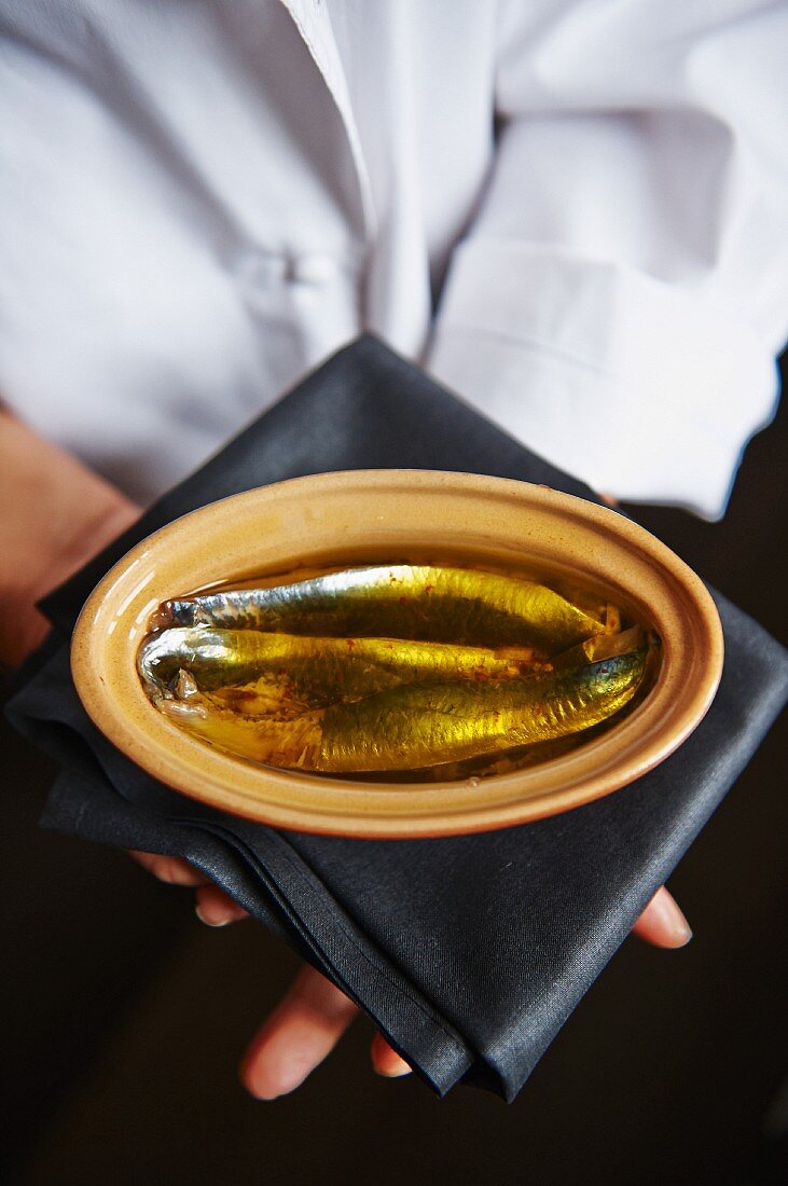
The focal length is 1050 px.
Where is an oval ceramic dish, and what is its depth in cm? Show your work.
Position in the image: (398, 536)
Endpoints: (75, 640), (720, 636)
Size in the image = √((720 - 75)² + (640 - 636)²) = 645 px
Physical size ≈ 17.0 cm
Depth = focal length × physical size / size in the image = 1050 × 17.0 / 645 = 27.7 cm
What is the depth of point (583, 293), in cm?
38.7
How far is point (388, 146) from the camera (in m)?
0.372
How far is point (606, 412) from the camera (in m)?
0.389
